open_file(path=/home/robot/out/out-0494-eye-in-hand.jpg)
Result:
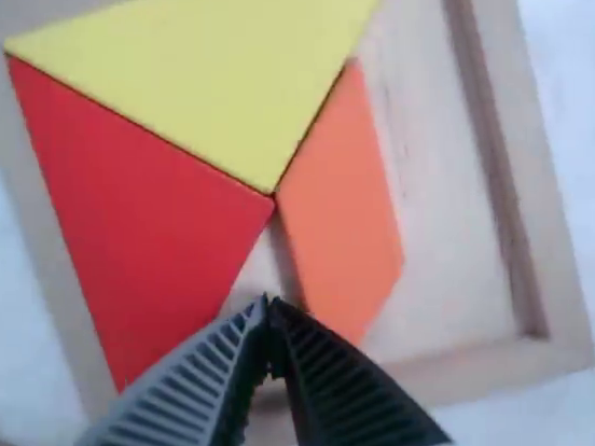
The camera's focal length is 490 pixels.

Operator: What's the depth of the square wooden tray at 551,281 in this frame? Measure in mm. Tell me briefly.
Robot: Roughly 116 millimetres from the viewpoint.
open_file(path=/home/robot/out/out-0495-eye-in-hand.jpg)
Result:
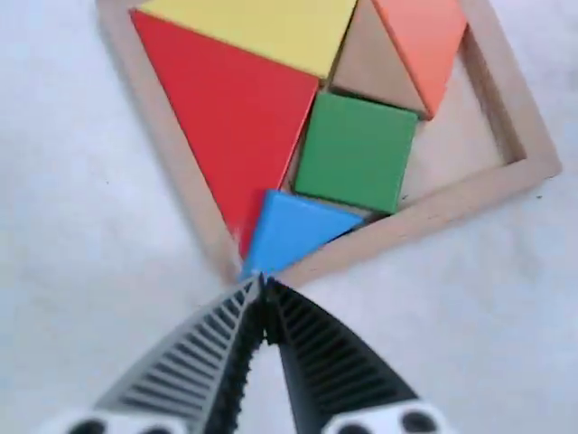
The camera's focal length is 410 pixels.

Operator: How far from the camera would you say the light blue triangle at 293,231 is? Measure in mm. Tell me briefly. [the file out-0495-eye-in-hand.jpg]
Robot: Approximately 140 millimetres.
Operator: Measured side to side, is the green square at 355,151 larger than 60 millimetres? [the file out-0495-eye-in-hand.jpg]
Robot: Nope
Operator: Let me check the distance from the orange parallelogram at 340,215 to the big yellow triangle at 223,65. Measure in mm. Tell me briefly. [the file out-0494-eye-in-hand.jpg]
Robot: Approximately 43 millimetres.
